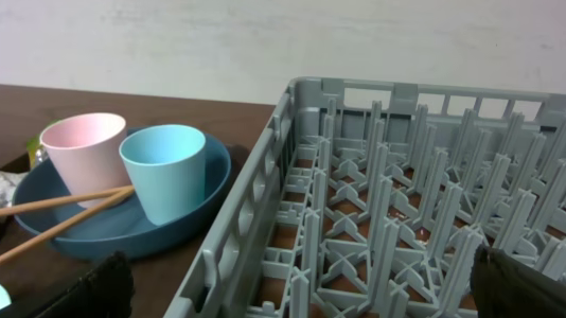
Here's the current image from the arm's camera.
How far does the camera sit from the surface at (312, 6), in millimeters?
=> 535mm.
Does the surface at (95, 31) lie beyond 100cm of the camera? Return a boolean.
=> False
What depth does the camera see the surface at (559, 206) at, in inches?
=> 14.5in.
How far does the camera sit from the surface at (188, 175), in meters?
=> 0.312m.
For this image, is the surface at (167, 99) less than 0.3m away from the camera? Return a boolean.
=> False
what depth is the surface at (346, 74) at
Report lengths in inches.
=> 22.9in.
